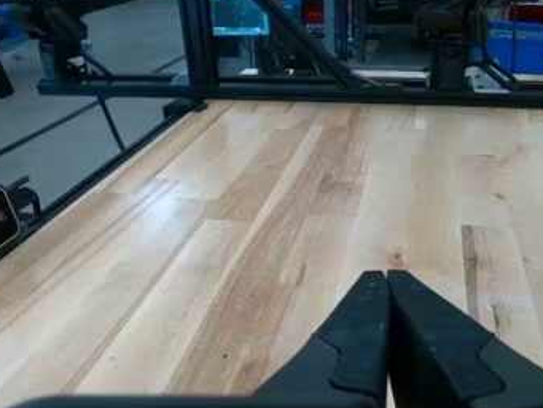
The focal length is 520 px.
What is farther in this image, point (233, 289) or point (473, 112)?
point (473, 112)

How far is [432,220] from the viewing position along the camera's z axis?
1.412ft

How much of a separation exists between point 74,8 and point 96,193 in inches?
16.91

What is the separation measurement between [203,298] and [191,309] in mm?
13

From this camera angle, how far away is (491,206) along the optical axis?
0.442 metres

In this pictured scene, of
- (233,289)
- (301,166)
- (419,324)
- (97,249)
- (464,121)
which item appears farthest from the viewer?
(464,121)

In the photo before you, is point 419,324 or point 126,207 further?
point 126,207

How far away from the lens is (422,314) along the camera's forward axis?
81 millimetres

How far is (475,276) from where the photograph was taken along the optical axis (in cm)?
36.0

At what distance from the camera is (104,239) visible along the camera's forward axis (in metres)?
0.456

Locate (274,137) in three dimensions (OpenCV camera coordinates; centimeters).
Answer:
(0.6, -8.1, 63.0)

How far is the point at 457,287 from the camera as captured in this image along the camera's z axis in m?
0.350

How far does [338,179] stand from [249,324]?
0.721 feet

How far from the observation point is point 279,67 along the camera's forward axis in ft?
2.800

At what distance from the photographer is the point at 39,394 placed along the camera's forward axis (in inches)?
12.20

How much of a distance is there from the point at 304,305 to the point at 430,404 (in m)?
0.286

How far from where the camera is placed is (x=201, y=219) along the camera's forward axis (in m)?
0.470

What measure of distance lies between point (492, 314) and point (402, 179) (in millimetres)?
207

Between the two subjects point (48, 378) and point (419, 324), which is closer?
point (419, 324)

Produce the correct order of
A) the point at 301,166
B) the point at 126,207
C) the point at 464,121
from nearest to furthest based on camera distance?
1. the point at 126,207
2. the point at 301,166
3. the point at 464,121

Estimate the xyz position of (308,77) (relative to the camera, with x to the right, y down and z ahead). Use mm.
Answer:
(58, -193, 779)

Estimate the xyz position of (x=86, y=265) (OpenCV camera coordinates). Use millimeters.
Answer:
(-143, 48, 424)

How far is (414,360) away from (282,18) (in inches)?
27.15
